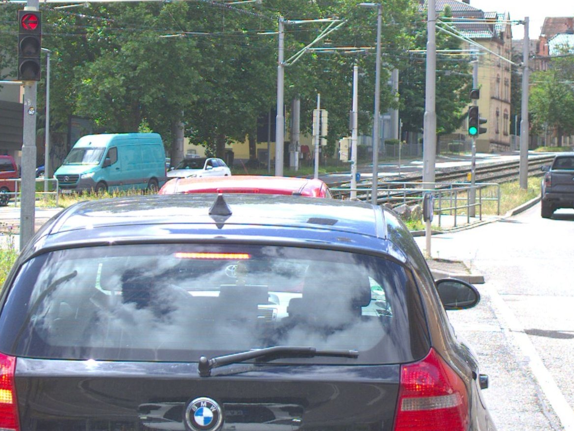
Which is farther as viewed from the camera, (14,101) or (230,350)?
(14,101)

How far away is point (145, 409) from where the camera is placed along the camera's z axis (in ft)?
14.2

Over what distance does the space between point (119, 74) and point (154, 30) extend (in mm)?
2634

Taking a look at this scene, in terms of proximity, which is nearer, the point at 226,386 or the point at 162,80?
the point at 226,386

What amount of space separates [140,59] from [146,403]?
6781 centimetres

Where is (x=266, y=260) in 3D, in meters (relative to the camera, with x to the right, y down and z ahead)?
(-0.05, 0.12, 4.62)

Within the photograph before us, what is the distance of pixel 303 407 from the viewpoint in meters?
4.45

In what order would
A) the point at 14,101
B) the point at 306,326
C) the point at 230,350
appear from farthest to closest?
1. the point at 14,101
2. the point at 306,326
3. the point at 230,350

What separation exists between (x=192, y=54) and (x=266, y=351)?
219 ft

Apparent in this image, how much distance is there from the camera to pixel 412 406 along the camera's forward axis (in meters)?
4.44

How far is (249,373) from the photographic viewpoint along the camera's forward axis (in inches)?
170

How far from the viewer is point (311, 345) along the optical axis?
5.02 meters

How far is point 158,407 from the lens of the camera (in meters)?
4.36

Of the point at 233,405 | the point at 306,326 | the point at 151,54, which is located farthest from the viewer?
the point at 151,54

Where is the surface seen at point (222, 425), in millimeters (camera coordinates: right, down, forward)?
(-168, 541, 4358)

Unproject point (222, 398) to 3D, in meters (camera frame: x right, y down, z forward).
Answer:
(-0.17, 0.47, 4.39)

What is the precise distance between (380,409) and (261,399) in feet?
1.04

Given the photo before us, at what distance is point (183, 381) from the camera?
14.5 ft

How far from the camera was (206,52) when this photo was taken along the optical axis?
7127cm

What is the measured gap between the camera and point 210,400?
4.34 m

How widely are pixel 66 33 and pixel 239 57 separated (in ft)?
25.4

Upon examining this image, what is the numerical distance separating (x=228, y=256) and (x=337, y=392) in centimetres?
60
